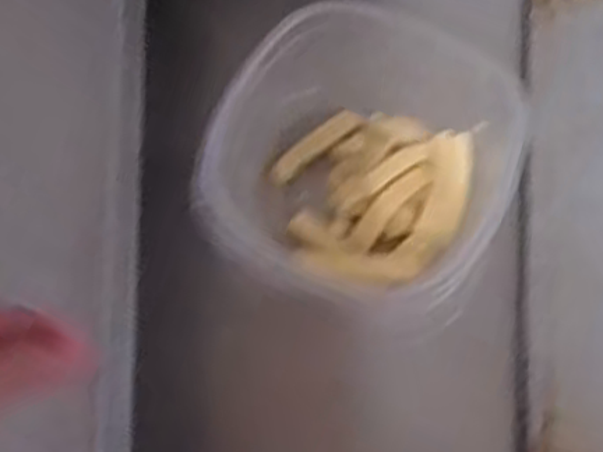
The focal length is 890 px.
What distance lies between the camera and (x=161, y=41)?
596 mm

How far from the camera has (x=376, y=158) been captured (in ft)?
1.706

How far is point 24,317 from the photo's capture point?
0.903 ft

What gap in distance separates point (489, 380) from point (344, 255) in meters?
0.110

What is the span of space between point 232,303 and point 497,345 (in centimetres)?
15.4

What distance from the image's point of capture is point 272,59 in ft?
1.600

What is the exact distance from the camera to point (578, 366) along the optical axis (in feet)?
1.601

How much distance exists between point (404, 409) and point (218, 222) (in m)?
0.152

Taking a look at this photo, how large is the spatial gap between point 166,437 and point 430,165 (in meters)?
0.218

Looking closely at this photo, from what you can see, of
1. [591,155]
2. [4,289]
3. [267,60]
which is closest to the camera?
[4,289]

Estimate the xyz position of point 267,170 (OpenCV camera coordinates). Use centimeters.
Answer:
(-2.0, -3.3, 53.0)

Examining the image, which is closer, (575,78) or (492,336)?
(492,336)

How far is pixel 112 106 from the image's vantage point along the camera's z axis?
1.523ft

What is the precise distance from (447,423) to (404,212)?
0.409ft

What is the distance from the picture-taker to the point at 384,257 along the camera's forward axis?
1.691 feet

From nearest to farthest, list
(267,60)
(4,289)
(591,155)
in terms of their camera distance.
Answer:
(4,289) → (267,60) → (591,155)

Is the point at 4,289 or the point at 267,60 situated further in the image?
the point at 267,60

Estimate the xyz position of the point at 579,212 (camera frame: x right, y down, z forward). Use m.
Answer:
(0.168, -0.008, 0.522)

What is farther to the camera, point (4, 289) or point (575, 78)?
point (575, 78)

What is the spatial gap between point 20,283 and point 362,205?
193mm

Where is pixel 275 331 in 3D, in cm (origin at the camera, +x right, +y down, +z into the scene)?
(-1.5, 6.0, 51.0)

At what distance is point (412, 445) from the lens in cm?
49.0

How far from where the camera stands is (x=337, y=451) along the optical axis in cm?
49.5
